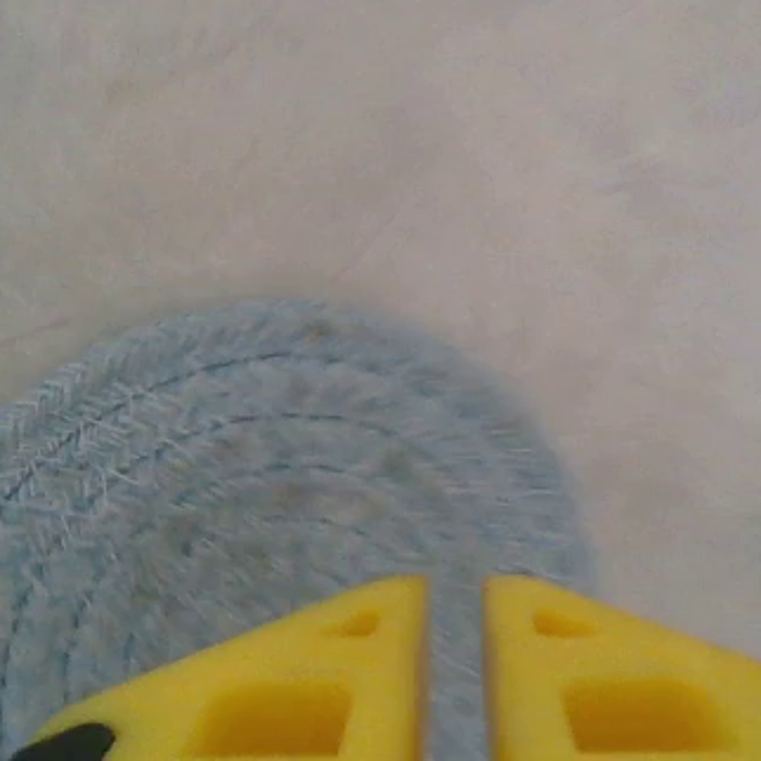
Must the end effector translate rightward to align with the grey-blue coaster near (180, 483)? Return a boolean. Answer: false
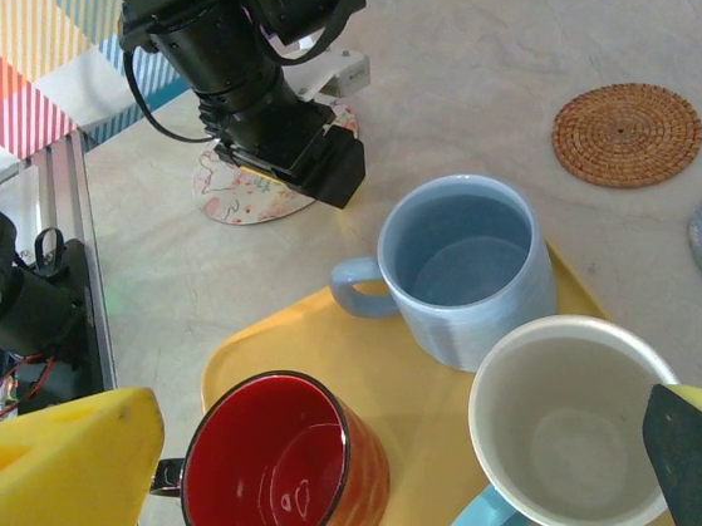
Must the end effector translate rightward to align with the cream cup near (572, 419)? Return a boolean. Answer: true
